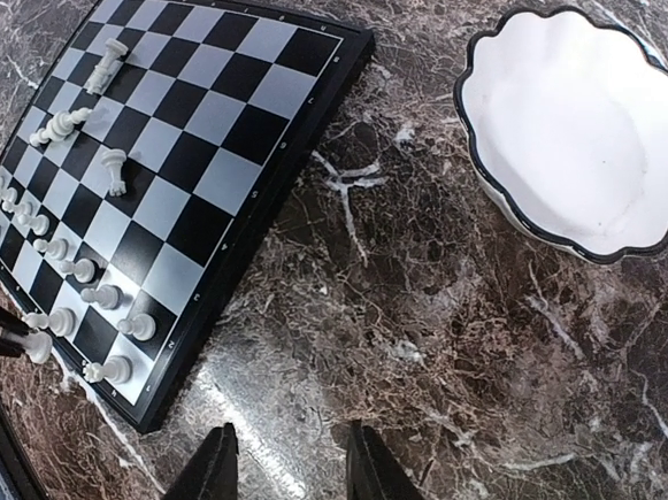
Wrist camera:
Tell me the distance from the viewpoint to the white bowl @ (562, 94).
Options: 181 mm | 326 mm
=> 181 mm
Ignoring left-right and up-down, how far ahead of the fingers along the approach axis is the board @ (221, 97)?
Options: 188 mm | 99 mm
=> 188 mm
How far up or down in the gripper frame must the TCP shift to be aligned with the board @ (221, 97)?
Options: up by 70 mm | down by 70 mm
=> up by 70 mm
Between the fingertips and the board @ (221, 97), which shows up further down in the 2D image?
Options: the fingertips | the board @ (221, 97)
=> the fingertips
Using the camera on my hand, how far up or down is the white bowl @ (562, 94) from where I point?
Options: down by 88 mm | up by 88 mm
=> up by 88 mm
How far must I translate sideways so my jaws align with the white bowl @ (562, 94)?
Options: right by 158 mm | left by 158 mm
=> right by 158 mm
